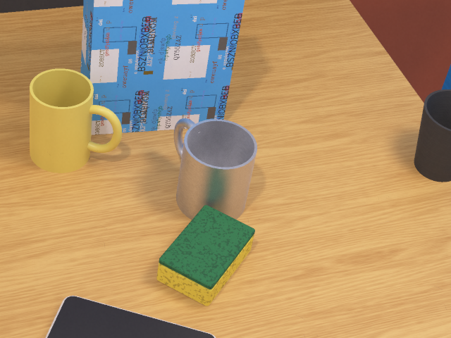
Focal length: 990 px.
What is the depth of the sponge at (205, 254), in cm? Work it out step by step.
Actual span ≈ 6.8 cm
Opposite edges: (179, 234), (232, 274)
Span in the image = sqrt((232 - 179)^2 + (274 - 234)^2) = 66 px
Depth = focal length * actual span / span in the image = 990 * 6.8 / 66 = 102.0 cm
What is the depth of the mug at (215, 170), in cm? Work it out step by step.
Actual span ≈ 9.8 cm
Opposite edges: (215, 119), (215, 209)
Span in the image = 209 - 119 = 90 px
Depth = focal length * actual span / span in the image = 990 * 9.8 / 90 = 107.8 cm
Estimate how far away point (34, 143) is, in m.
1.085
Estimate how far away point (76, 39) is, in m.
1.279
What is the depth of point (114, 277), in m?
1.004
